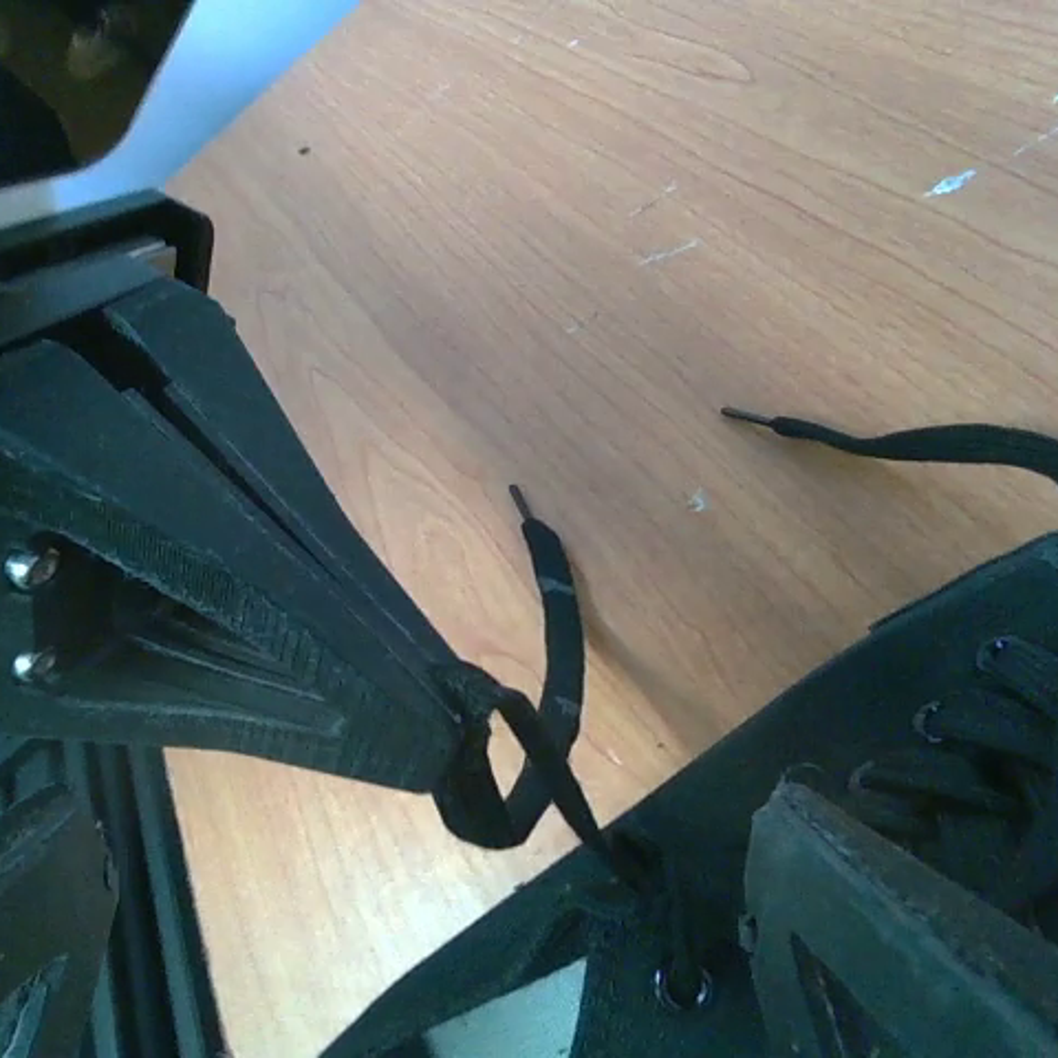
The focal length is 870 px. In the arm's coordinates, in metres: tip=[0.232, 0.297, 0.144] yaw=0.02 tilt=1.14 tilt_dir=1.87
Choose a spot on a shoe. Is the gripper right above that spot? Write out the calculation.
Shoe: at (924, 902)
Where the gripper would land: (635, 935)
Gap right in the picture ≈ 0.047 m
Gap up in the picture ≈ -0.012 m (measured in the arm's xy plane; from this camera angle, the point appears above the landing spot)
Picture right, in the arm's axes = (cos(yaw), sin(yaw)) = (cos(0.02), sin(0.02)) = (1.000, 0.020)
Picture up, in the arm's axes = (-sin(yaw), cos(yaw)) = (-0.020, 1.000)
Move = gap right × picture right + gap up × picture up = 0.047 × (1.000, 0.020) + (-0.012) × (-0.020, 1.000) = (0.047, -0.011) m
Goal = tip + move = (0.232, 0.297) + (0.047, -0.011) = (0.279, 0.286) m
Length of the move = √(0.047² + (-0.011)²) = 0.048 m
Lined up (within 0.02 m)? 0.048 ≥ 0.02, so no
